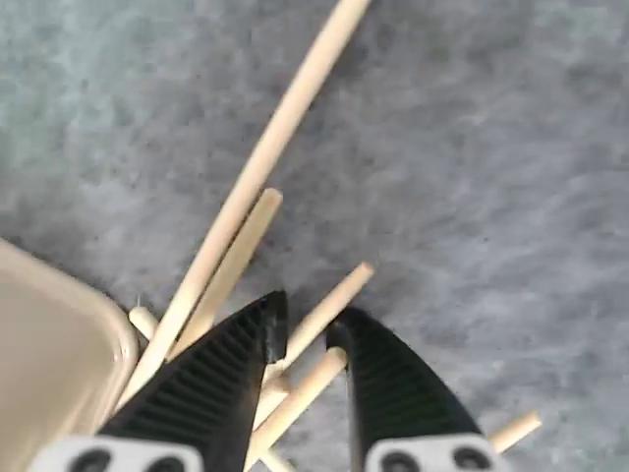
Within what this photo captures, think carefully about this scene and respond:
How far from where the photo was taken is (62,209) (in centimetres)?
13.0

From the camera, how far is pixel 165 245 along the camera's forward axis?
0.125 meters

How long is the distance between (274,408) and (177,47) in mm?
97

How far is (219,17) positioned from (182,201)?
0.047 meters

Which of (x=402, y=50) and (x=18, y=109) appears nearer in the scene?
(x=402, y=50)

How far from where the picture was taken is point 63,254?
0.134 meters

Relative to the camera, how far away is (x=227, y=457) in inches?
3.19

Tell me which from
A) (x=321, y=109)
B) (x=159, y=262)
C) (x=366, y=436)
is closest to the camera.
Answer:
(x=366, y=436)

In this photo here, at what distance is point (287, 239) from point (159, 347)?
5.0 centimetres

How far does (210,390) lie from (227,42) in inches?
3.08

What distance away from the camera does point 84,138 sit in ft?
0.397

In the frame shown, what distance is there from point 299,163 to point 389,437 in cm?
6.4

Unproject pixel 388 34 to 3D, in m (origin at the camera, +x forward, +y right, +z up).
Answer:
(0.095, 0.014, 0.043)

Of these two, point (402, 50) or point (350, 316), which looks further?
point (350, 316)

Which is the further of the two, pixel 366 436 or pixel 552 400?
pixel 552 400

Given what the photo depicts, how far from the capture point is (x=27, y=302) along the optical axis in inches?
4.87

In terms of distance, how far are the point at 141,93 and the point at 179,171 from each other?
0.021 metres

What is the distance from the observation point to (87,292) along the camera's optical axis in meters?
0.131

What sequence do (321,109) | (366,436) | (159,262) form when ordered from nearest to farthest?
(366,436) → (321,109) → (159,262)

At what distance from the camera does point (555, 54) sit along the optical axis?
0.090 metres

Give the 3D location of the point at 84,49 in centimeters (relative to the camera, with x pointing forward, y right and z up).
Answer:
(11.3, -6.1, 4.8)

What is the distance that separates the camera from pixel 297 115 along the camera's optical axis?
0.332ft

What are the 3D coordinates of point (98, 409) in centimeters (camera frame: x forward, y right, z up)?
(13.8, -7.0, -5.4)
